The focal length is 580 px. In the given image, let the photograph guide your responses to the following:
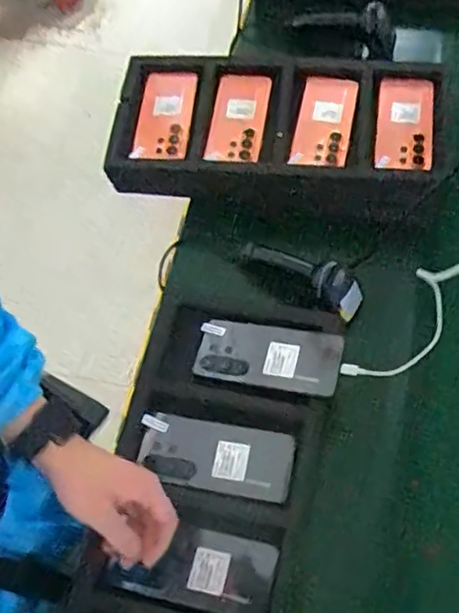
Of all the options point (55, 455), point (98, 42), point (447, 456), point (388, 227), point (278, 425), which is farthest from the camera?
point (98, 42)

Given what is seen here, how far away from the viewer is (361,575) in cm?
54.0

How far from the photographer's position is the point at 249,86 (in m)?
0.88

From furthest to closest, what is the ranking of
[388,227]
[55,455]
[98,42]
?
1. [98,42]
2. [388,227]
3. [55,455]

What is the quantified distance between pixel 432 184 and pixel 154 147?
0.39m

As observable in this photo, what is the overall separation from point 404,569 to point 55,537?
0.36 m

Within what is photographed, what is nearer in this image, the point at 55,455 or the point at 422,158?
the point at 55,455

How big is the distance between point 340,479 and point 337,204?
377mm

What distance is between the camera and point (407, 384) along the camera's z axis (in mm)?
603

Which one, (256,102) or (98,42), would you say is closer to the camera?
(256,102)

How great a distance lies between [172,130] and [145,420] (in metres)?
0.43

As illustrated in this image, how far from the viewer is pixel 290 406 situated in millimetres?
642

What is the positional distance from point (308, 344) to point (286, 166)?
0.28 m

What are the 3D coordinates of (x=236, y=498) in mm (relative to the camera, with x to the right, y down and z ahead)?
(7, 207, 607)

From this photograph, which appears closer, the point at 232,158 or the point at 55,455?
the point at 55,455

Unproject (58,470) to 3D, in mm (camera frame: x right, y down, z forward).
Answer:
(-140, 135, 476)

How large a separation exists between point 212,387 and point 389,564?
268 millimetres

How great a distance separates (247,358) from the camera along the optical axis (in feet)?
2.21

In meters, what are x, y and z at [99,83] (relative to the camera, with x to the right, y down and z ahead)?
(-0.431, -0.743, 2.042)

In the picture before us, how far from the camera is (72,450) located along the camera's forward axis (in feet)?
1.60

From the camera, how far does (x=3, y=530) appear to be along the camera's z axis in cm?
55.4

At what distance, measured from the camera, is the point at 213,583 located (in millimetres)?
568

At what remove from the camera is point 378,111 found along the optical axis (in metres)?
0.84
